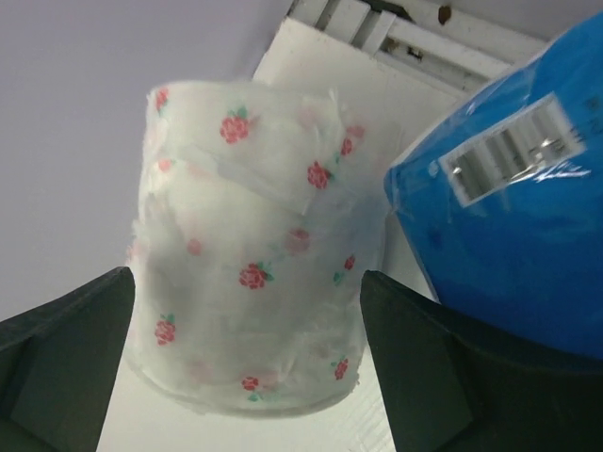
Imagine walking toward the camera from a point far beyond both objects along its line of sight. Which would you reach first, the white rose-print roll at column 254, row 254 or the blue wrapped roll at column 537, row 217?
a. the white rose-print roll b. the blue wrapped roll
a. the white rose-print roll
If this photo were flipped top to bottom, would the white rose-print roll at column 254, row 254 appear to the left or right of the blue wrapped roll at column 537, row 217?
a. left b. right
a. left
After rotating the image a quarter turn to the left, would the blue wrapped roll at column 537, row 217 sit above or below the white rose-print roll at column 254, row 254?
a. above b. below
a. above
